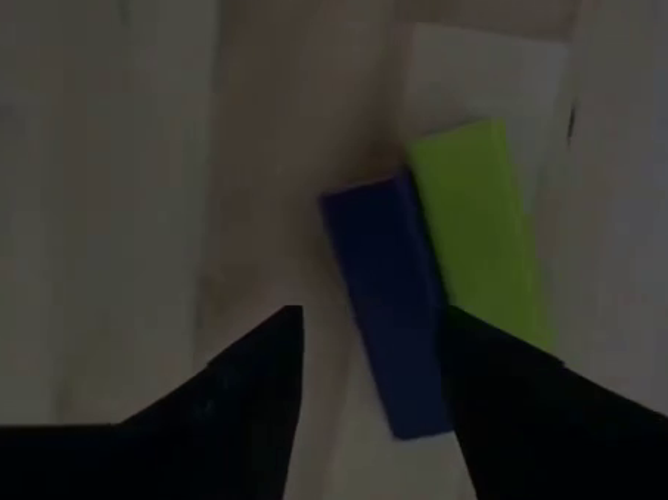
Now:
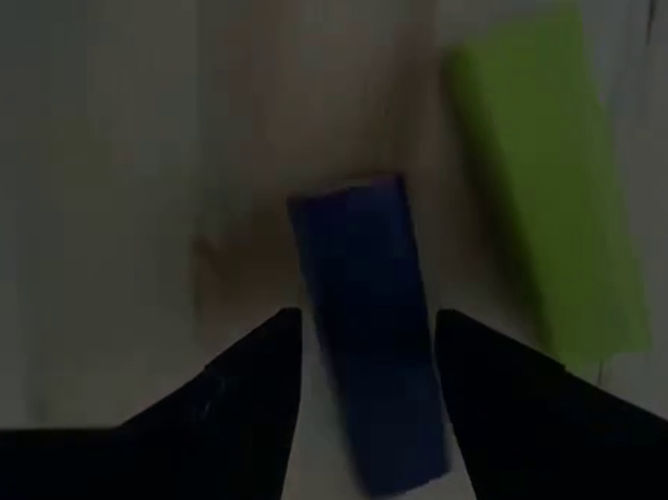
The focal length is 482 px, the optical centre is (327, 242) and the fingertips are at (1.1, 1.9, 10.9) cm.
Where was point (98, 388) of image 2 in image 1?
[111, 382]
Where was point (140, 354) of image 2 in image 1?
[149, 357]
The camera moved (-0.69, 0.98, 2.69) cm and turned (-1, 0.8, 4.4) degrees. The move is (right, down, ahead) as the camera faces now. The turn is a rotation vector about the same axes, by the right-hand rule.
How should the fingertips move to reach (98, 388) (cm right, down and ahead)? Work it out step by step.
In image 1: (111, 382)
Lens distortion: small
Without the rotation = (111, 382) rotated by (1, -0.8, -4.4) degrees = (115, 390)
Disparity in x = 115 - 98 = 17 px
Pixels from centre = 115 - 327 = -212 px
Depth = (focal length × move right - pixels from centre × move ahead) / disparity = (482 × (-0.69) - (-212) × 2.69) / 17 = (-332.58 - (-570.28)) / 17 = 237.7 / 17 = 14.0 cm
Right of the camera = (x - centre x) × depth / focal length = (98 - 327) × 14.0 / 482 = -6.7 cm
Down from the camera = (y - centre y) × depth / focal length = (388 - 242) × 14.0 / 482 = 4.2 cm
From the fingertips = (right, down, depth) - fingertips = (-6.7, 4.2, 14.0) - (1.1, 1.9, 10.9) = (-7.8, 2.3, 3.1) cm
Is that point where the fingertips would close? no
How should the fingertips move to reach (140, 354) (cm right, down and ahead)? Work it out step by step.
In image 1: (149, 357)
Lens distortion: small
Without the rotation = (149, 357) rotated by (1, -0.8, -4.4) degrees = (151, 362)
Disparity in x = 151 - 140 = 11 px
Pixels from centre = 151 - 327 = -176 px
Depth = (focal length × move right - pixels from centre × move ahead) / disparity = (482 × (-0.69) - (-176) × 2.69) / 11 = (-332.58 - (-473.44)) / 11 = 140.86 / 11 = 12.8 cm
Right of the camera = (x - centre x) × depth / focal length = (140 - 327) × 12.8 / 482 = -5.0 cm
Down from the camera = (y - centre y) × depth / focal length = (354 - 242) × 12.8 / 482 = 3.0 cm
From the fingertips = (right, down, depth) - fingertips = (-5.0, 3.0, 12.8) - (1.1, 1.9, 10.9) = (-6.1, 1.1, 1.9) cm
Is that point where the fingertips would close? no
